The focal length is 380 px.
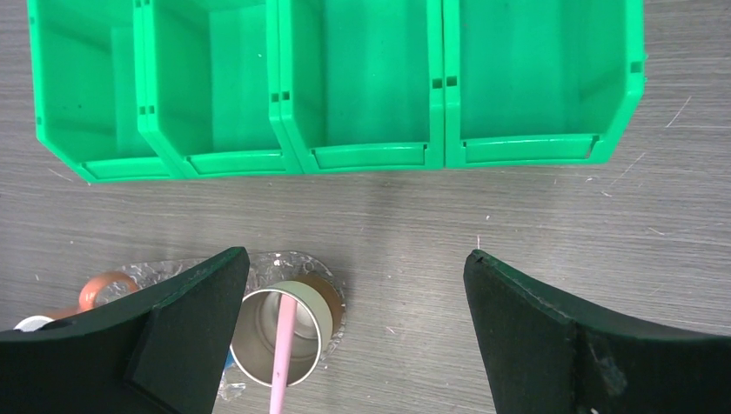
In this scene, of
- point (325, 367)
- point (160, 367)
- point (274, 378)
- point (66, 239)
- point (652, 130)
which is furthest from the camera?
point (66, 239)

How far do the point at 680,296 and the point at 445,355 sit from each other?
0.641 ft

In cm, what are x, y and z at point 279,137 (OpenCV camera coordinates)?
(-6.8, -5.5, 29.9)

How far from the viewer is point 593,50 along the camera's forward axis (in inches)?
11.04

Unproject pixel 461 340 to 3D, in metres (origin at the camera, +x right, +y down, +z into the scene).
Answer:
(0.087, 0.121, 0.339)

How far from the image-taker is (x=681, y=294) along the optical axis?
0.991 feet

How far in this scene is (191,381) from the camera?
0.331 ft

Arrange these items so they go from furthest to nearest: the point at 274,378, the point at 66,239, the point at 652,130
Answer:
the point at 66,239 > the point at 652,130 > the point at 274,378

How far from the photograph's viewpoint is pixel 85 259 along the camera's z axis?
424 millimetres

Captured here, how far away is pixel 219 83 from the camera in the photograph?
379 mm

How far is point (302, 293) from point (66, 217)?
0.333 m

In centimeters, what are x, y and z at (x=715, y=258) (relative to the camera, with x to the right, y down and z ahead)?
(27.5, 4.1, 29.6)

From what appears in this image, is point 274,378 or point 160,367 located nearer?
point 160,367

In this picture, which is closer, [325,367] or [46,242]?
[325,367]

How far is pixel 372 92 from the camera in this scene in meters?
0.347

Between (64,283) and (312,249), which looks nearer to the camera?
(312,249)

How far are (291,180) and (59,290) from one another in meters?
0.322

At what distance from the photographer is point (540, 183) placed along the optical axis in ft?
1.055

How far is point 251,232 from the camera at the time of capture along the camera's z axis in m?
0.379

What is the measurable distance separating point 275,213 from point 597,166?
29.0 centimetres

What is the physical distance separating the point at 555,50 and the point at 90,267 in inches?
20.70

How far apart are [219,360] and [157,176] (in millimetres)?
295

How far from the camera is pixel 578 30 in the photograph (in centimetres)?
30.8
